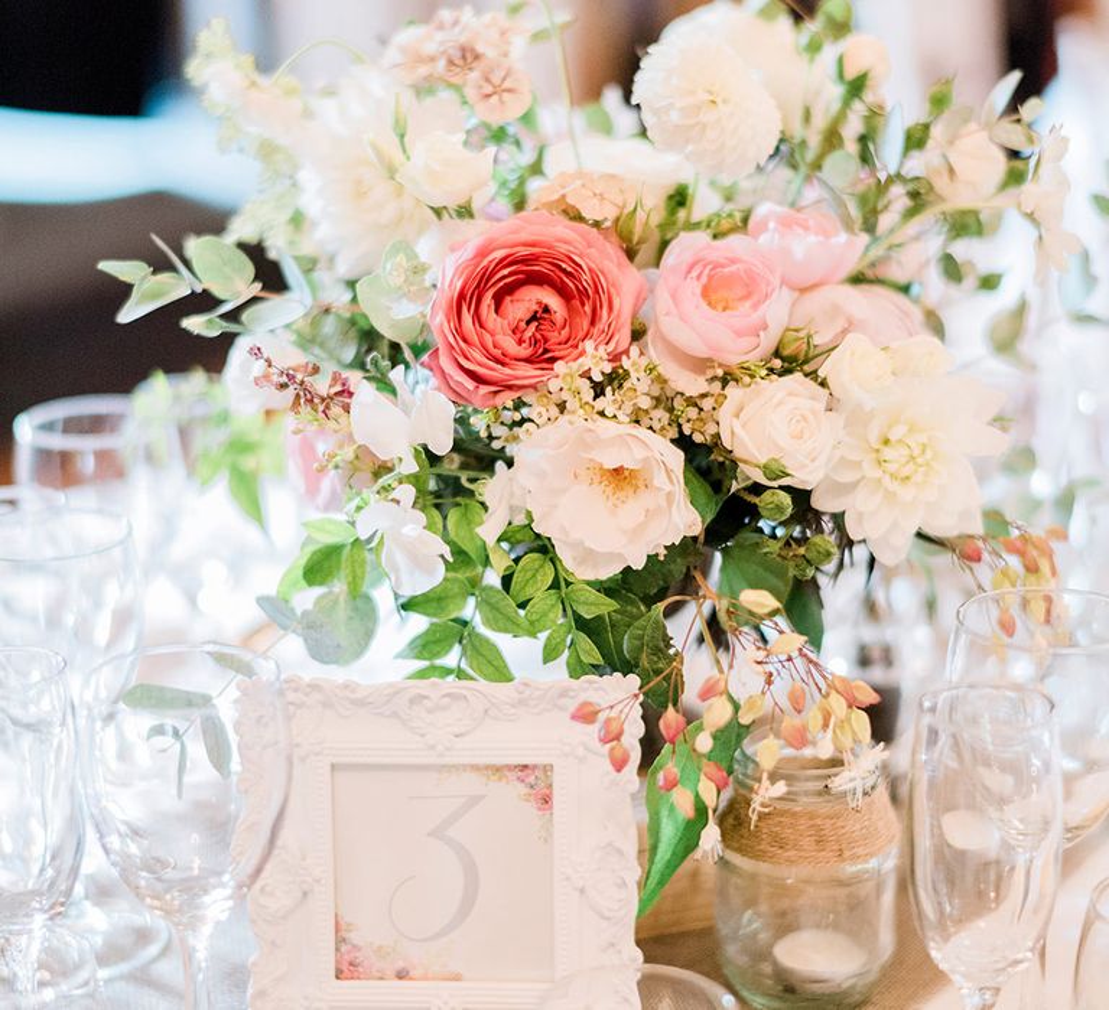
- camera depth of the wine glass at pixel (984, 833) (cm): 79.5
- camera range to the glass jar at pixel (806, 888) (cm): 91.2
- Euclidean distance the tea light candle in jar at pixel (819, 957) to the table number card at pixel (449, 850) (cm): 15.8
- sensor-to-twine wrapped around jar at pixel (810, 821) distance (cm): 91.0
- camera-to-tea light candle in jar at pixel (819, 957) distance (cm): 91.0
